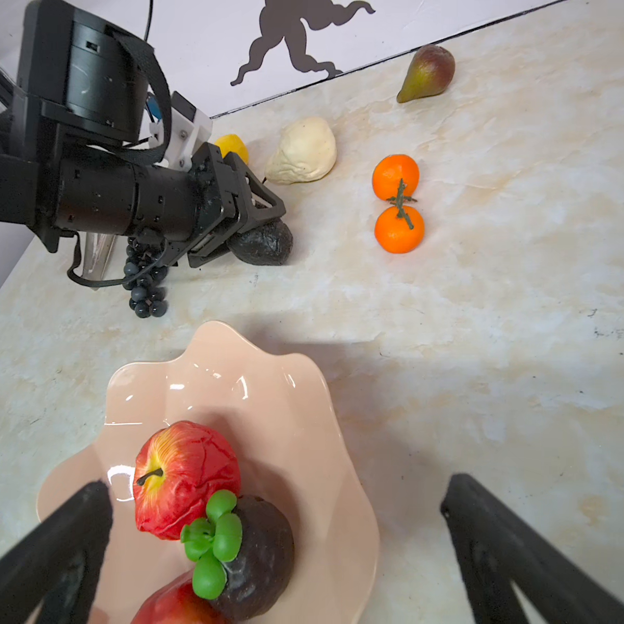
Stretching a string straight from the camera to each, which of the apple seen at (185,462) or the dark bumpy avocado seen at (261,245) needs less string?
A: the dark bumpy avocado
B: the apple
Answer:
B
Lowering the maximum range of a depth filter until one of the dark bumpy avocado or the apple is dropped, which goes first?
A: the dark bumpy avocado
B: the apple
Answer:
A
